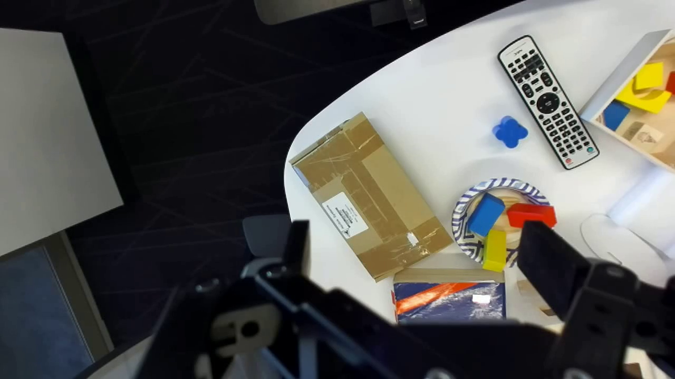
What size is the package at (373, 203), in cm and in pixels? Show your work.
Actual span ≈ 25.7 cm
Endpoints: (325, 135), (414, 262)
Apparent span = √((414 − 325)² + (262 − 135)²) = 155 px
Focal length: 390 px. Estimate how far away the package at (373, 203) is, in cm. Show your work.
Depth = focal length × actual span ÷ apparent span = 390 × 25.7 ÷ 155 = 64.7 cm
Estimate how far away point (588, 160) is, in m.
0.565
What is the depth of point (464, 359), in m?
0.084
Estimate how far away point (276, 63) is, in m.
1.465
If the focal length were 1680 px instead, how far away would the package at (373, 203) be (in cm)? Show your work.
Depth = focal length × actual span ÷ apparent span = 1680 × 25.7 ÷ 155 = 278.6 cm
